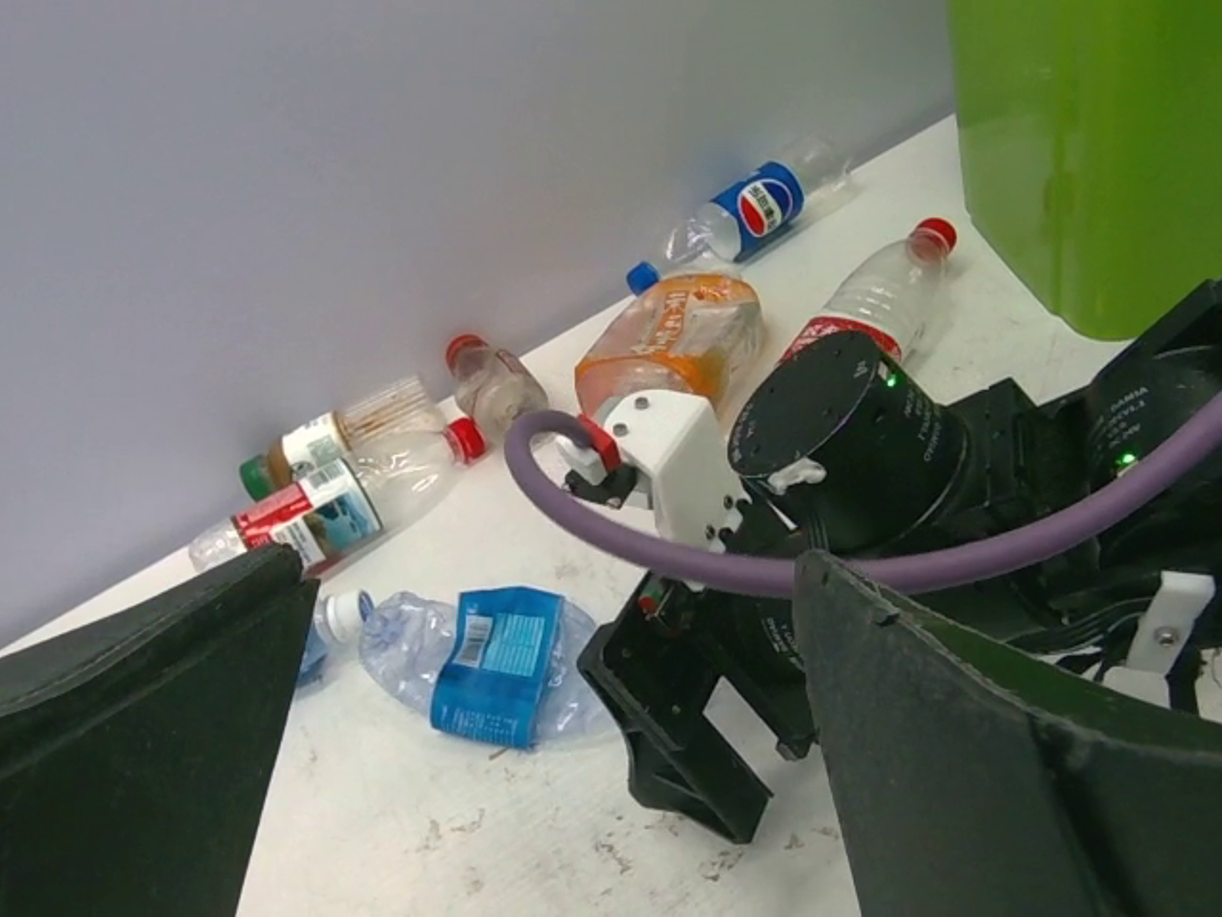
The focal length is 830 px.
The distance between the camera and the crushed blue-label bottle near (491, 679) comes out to 47cm.
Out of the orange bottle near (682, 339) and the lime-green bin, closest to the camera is the lime-green bin.
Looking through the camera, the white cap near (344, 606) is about 53cm away.
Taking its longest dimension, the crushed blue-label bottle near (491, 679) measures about 9cm.
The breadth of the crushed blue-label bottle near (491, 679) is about 6cm.
